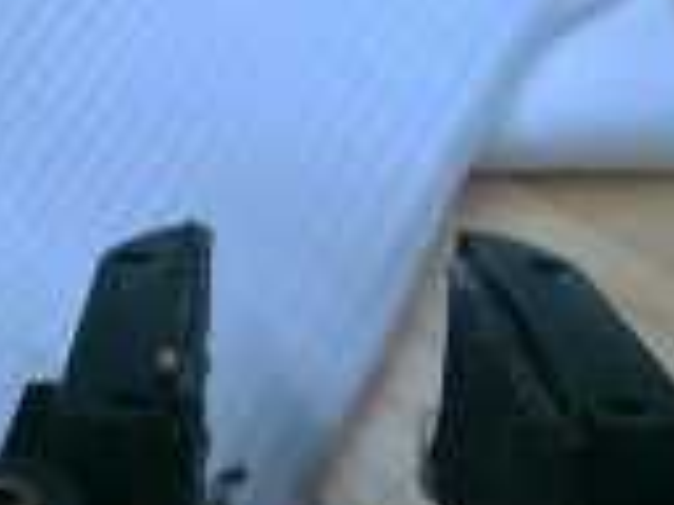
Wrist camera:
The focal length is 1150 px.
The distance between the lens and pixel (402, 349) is 13.0 cm.
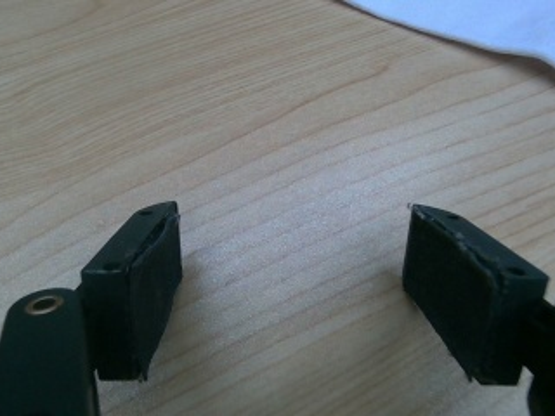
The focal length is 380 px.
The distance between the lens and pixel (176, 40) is 15.6 cm.
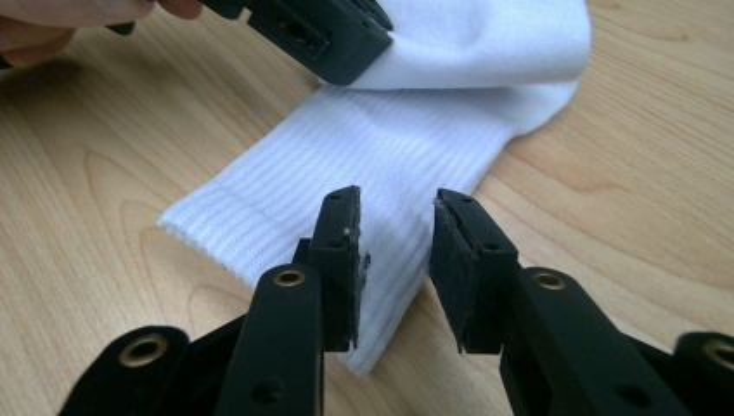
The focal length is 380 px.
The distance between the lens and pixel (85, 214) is 13.2 cm.
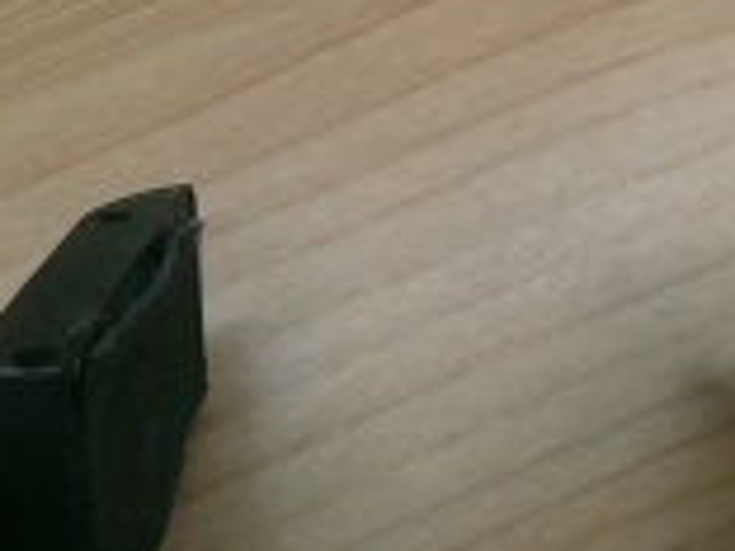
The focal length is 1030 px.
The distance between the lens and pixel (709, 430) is 10.7 cm.
